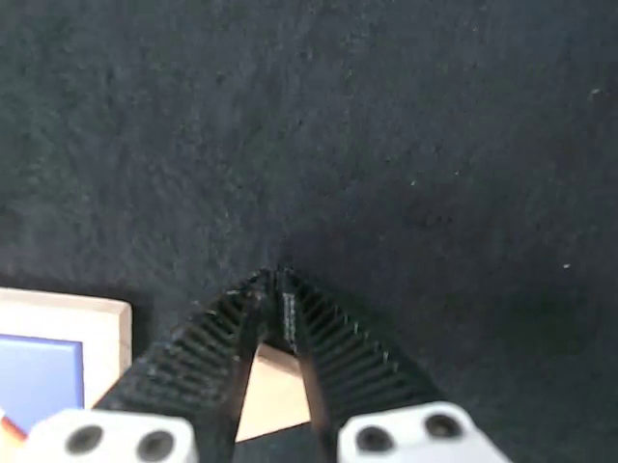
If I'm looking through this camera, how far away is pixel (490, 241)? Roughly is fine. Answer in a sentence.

Along the camera's viewing axis, pixel (490, 241) is 12 cm out.

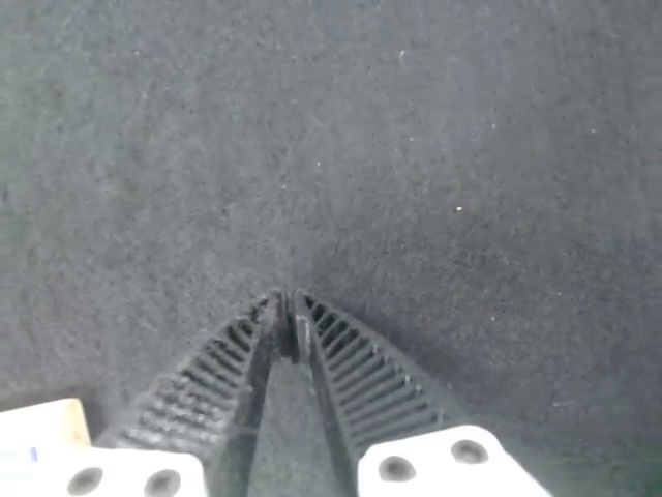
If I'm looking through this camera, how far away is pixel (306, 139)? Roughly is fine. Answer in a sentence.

Along the camera's viewing axis, pixel (306, 139) is 14 cm out.

